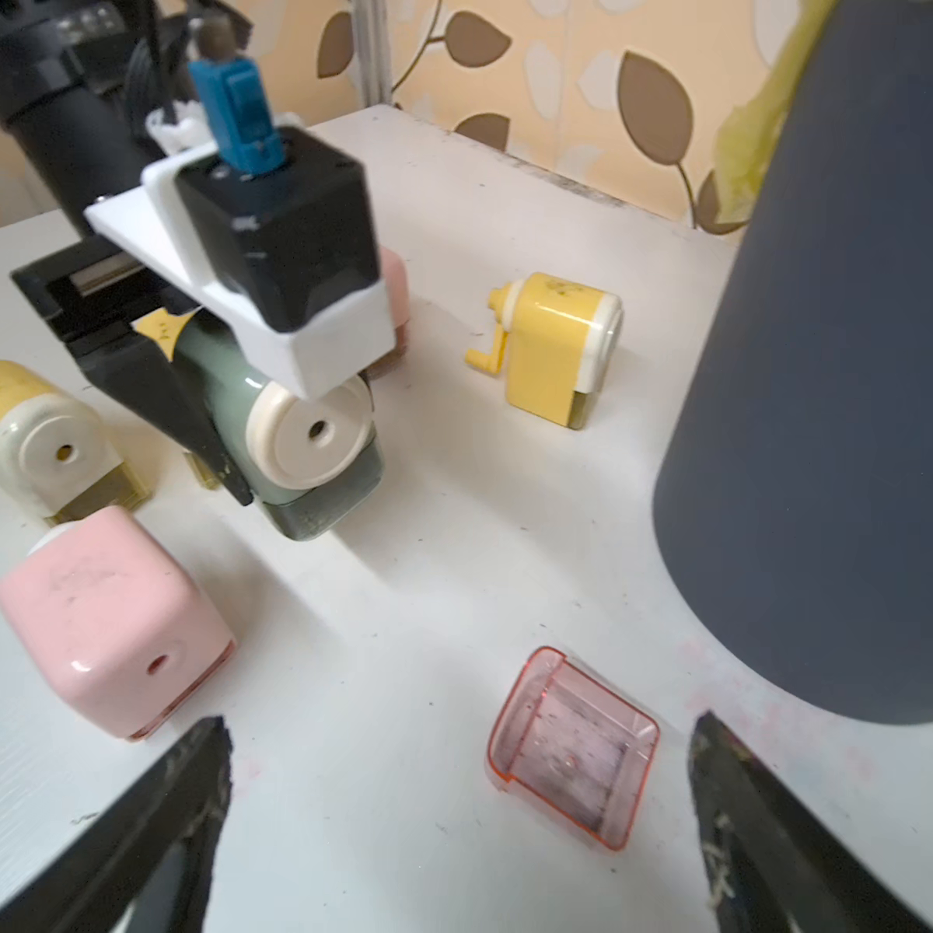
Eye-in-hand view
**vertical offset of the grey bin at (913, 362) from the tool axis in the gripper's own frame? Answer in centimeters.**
The gripper's vertical error to the grey bin at (913, 362), expressed in its own frame, is 4.5 centimeters up.

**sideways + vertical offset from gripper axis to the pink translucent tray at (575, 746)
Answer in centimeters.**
It's 5.2 centimeters to the right and 13.4 centimeters down in the gripper's frame.

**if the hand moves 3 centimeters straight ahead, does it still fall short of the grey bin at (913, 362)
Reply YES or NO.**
YES

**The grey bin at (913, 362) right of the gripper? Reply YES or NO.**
YES

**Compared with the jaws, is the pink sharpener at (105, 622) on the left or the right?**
I'm going with left.

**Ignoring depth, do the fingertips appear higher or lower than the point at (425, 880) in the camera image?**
In the camera image, the fingertips appear higher than the point at (425, 880).

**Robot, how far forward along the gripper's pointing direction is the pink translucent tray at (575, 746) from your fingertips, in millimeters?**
About 101 millimeters along the axis.

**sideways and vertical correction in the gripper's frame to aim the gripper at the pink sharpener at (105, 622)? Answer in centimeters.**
The alignment correction needed for the pink sharpener at (105, 622) in the tool frame is 13.4 centimeters to the left and 5.0 centimeters down.

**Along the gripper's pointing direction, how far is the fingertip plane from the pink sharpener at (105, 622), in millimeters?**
The pink sharpener at (105, 622): 85 millimeters.

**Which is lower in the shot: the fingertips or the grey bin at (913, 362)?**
The fingertips are lower in the shot.

